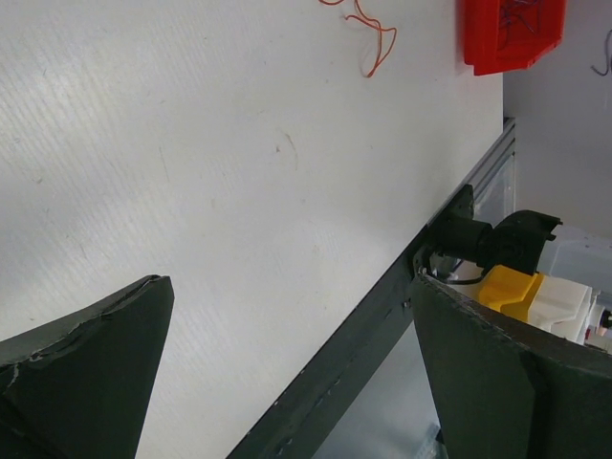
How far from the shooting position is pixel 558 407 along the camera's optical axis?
0.220 ft

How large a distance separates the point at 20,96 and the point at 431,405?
820 millimetres

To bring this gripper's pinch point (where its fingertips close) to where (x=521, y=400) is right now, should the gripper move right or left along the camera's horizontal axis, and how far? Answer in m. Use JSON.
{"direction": "right", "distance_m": 0.046}

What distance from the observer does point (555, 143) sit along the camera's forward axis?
768 mm

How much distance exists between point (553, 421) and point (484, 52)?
57.0 centimetres

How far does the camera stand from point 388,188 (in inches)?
19.83

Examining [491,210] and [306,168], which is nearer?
[306,168]

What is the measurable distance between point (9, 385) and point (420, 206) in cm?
55.2

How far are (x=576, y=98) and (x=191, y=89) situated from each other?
2.256 ft

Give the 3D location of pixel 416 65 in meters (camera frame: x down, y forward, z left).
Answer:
(-0.192, 0.490, -0.129)

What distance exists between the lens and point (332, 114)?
39.9 centimetres

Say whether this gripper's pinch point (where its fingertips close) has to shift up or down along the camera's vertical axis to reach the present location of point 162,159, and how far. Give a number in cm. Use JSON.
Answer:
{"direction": "up", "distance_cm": 6.8}

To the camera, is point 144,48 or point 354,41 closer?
point 144,48

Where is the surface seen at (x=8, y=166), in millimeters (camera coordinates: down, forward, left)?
(-34, 216, 159)

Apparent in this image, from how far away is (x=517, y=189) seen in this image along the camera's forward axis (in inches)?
34.12

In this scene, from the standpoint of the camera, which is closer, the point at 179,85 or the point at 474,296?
the point at 179,85

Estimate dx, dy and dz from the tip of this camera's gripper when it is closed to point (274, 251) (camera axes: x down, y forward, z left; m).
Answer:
(0.001, 0.232, 0.023)

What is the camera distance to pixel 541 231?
537 millimetres

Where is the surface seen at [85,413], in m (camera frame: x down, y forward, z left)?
(0.040, 0.087, 0.048)

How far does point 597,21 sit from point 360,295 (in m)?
0.550

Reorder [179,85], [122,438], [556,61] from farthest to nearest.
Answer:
[556,61]
[179,85]
[122,438]

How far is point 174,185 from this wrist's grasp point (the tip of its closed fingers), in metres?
0.175

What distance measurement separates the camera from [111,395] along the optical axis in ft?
0.325

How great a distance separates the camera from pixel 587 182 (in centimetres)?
77.0

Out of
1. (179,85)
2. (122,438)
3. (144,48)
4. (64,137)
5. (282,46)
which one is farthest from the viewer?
(282,46)

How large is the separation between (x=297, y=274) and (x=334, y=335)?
0.379 ft

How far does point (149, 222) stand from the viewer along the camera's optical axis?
0.283m
